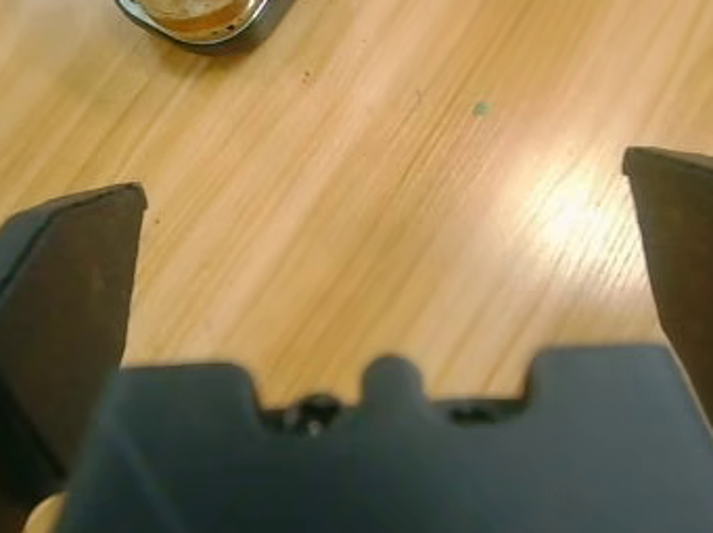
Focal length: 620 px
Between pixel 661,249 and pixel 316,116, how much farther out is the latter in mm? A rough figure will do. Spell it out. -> Two hundred fourteen millimetres.
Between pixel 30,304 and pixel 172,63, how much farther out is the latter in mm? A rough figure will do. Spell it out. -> Two hundred forty-three millimetres.
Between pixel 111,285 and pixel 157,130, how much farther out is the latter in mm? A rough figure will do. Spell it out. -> Two hundred thirteen millimetres.
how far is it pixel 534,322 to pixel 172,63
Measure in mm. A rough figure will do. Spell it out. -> Two hundred twenty-nine millimetres.
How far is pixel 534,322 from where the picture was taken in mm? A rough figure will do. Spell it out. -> Two hundred ninety-two millimetres.
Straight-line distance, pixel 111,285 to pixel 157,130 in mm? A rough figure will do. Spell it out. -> Two hundred thirty-three millimetres.
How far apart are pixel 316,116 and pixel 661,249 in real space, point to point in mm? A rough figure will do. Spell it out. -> Two hundred thirty-eight millimetres.
